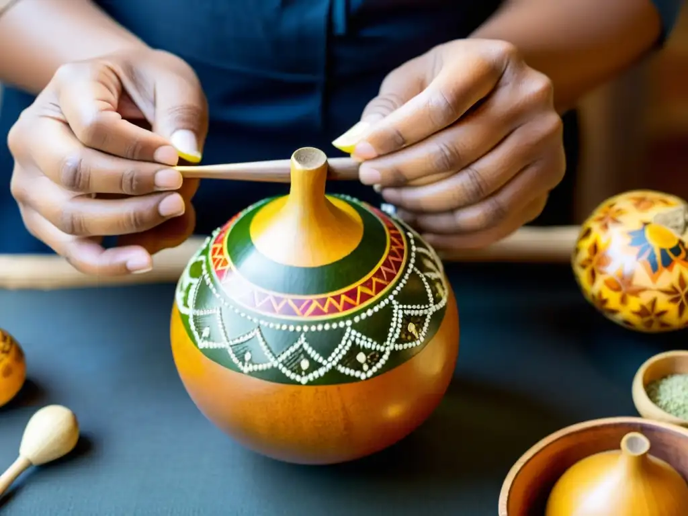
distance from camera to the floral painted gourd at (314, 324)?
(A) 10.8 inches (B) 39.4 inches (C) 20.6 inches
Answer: (C) 20.6 inches
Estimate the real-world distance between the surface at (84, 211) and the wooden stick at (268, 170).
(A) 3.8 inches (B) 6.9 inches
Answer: (A) 3.8 inches
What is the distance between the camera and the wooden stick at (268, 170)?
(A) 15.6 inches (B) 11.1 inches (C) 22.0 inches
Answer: (C) 22.0 inches
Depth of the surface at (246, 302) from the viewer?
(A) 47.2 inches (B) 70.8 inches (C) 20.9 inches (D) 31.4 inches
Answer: (C) 20.9 inches
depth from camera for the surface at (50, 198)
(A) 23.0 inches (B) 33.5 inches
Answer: (A) 23.0 inches
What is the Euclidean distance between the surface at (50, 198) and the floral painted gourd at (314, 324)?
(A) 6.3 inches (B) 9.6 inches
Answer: (A) 6.3 inches
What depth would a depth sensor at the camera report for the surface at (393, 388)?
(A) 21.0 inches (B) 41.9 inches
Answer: (A) 21.0 inches
